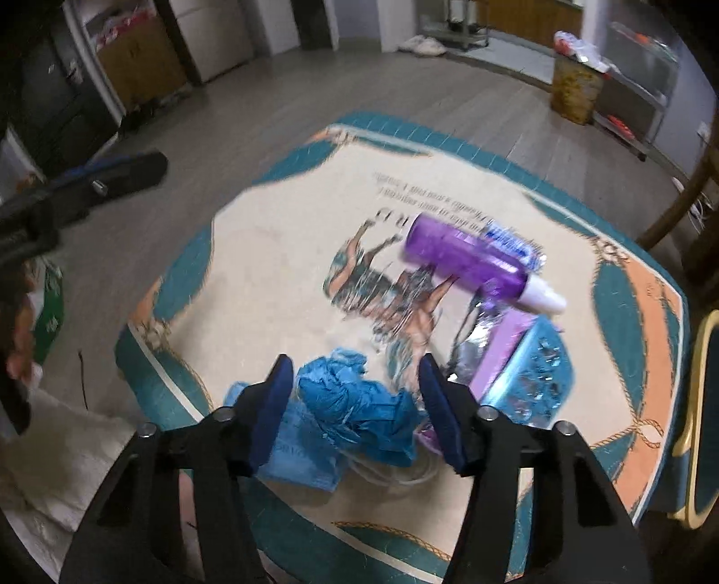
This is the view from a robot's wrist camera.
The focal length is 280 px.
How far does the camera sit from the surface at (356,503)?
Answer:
Roughly 13.2 centimeters
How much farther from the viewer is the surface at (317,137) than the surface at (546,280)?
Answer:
Roughly 11.8 centimeters
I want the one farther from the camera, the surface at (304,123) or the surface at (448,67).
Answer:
The surface at (448,67)
